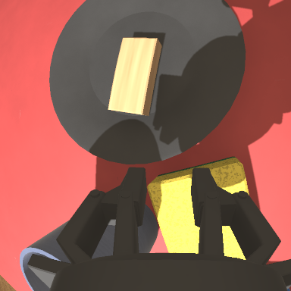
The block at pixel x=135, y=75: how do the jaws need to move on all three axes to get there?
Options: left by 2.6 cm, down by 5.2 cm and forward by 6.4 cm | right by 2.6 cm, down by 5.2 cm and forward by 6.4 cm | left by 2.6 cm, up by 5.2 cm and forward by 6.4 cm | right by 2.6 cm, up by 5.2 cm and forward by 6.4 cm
left by 2.6 cm, up by 5.2 cm and forward by 6.4 cm
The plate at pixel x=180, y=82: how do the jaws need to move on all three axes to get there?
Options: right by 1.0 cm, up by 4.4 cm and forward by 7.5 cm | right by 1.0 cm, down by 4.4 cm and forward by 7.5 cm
right by 1.0 cm, up by 4.4 cm and forward by 7.5 cm
